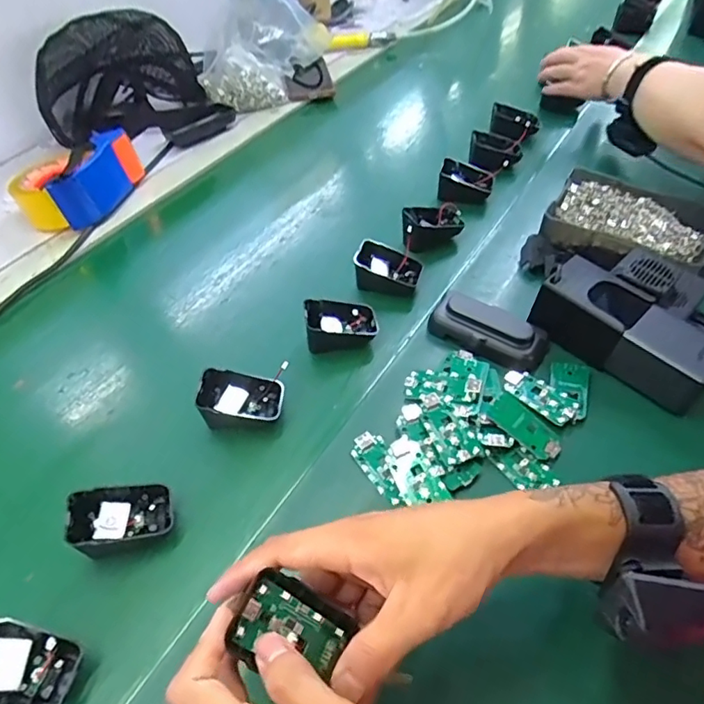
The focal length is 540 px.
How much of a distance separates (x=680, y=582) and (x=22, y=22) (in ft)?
4.129

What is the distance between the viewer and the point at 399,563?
0.267m

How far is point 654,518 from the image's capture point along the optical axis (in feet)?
0.964

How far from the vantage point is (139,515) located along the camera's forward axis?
1.310ft

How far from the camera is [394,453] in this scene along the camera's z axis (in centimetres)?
42.1

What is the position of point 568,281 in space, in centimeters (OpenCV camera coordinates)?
(19.2, -6.3, 48.1)

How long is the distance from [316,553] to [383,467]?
15.2 cm

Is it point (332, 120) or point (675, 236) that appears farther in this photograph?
point (332, 120)

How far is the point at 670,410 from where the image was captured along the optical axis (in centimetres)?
46.0

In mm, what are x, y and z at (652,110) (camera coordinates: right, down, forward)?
(355, -285, 643)

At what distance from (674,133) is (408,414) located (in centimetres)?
50.4

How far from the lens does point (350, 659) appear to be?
10.39 inches

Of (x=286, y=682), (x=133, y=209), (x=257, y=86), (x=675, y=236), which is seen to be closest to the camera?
(x=286, y=682)

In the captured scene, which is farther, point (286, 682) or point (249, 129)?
point (249, 129)

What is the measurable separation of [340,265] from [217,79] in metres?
0.452

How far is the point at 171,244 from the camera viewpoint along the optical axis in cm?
80.5

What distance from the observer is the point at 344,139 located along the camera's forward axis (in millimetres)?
947

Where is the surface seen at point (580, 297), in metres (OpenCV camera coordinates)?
(0.199, -0.048, 0.472)

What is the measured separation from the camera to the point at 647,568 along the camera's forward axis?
28.9 centimetres

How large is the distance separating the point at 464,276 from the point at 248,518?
33.7 cm

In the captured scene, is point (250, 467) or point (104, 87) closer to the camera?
point (250, 467)

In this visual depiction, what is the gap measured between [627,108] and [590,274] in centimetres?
32.1

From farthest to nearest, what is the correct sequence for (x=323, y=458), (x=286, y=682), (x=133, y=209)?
1. (x=133, y=209)
2. (x=323, y=458)
3. (x=286, y=682)
